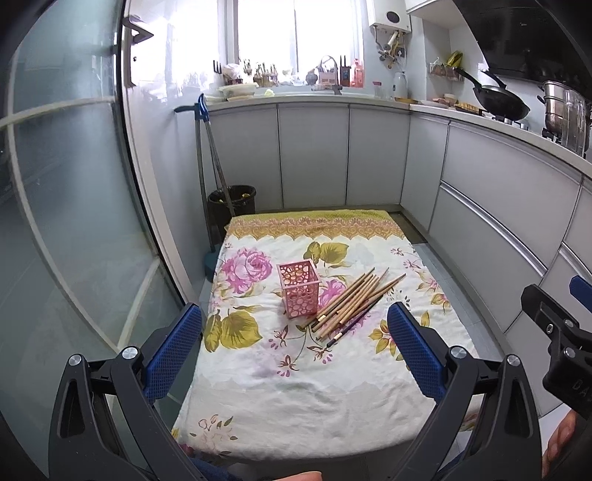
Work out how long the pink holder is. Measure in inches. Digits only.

5.0

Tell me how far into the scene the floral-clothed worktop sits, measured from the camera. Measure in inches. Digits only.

12.5

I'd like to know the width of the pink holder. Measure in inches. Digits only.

2.9

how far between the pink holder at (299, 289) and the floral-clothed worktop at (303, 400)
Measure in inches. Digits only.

8.2

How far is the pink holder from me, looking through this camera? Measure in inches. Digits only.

17.0

